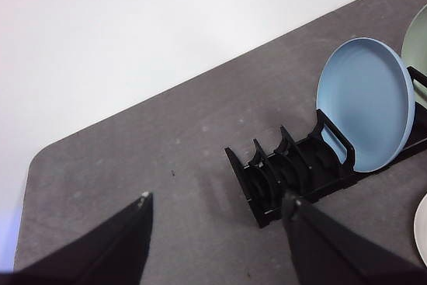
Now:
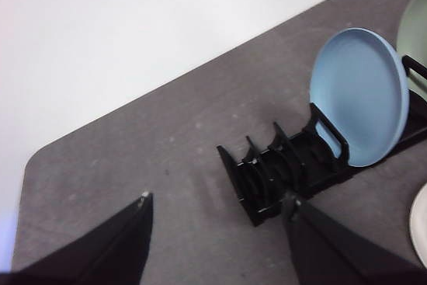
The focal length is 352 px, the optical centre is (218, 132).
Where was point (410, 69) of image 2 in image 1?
[414, 80]
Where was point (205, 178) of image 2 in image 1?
[211, 179]
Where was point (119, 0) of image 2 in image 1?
[132, 4]
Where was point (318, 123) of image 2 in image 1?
[324, 130]
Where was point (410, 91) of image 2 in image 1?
[415, 101]
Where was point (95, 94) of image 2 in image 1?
[102, 95]
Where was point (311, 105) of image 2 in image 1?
[317, 111]
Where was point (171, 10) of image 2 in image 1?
[182, 15]
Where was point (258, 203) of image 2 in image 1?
[264, 204]
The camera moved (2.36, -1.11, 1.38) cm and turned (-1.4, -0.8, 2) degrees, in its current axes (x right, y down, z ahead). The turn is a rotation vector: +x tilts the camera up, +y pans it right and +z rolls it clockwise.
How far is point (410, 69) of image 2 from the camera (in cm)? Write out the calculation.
Match in image 1: (414, 80)
Lens distortion: small
Corrected for the turn = (414, 80) rotated by (1.4, 0.8, -2) degrees = (419, 64)
Parallax in x = 419 - 410 = 9 px, too small to triangulate
Estimated depth ≈ 58.0 cm
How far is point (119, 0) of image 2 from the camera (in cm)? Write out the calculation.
Match in image 1: (132, 4)
Lens distortion: small
Corrected for the turn = (132, 4) rotated by (1.4, 0.8, -2) degrees = (132, -2)
Parallax in x = 132 - 119 = 13 px
Pixels from centre = 132 - 218 = -86 px
Depth = (focal length * move right - pixels from centre * move ahead) / parallax = (352 * 2.36 - (-86) * 1.38) / 13 = (830.72 - (-118.68)) / 13 = 949.4 / 13 = 73.0 cm
